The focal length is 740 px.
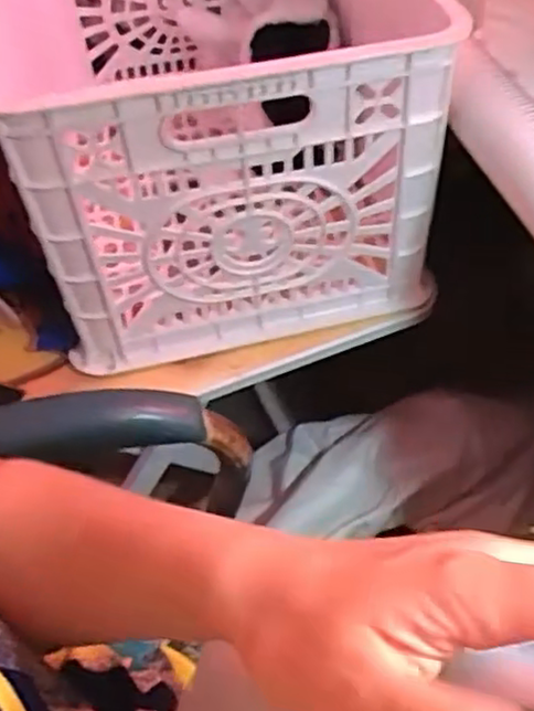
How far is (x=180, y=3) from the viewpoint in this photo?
0.854m

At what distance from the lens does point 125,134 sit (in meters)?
0.483

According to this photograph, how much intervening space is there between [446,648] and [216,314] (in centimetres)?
47.6

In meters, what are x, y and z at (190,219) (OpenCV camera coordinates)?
(-0.059, -0.105, 0.560)

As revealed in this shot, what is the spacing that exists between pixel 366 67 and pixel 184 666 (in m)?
0.386

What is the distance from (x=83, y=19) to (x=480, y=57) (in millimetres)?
515

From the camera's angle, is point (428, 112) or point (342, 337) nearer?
point (428, 112)

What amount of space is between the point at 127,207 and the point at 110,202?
0.012 meters

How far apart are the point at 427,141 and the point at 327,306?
0.606ft

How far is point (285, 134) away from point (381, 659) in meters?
0.392

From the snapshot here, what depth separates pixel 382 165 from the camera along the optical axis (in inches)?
21.88

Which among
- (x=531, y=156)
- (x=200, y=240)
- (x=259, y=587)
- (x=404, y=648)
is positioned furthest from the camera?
(x=200, y=240)

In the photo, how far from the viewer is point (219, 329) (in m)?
0.659

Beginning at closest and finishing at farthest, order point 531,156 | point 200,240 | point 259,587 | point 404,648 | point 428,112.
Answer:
point 404,648 < point 259,587 < point 531,156 < point 428,112 < point 200,240

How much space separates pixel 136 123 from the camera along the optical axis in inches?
18.81

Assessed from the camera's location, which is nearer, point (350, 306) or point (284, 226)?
point (284, 226)

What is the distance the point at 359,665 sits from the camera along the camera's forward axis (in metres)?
0.198

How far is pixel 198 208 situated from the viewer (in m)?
0.550

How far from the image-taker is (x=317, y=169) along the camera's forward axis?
544 mm

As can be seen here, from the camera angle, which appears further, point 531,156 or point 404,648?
point 531,156

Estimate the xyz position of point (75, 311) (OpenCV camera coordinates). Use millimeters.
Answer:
(-157, -37, 612)

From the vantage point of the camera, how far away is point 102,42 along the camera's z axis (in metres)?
0.875

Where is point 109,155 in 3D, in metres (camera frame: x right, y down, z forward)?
(-0.106, -0.136, 0.493)
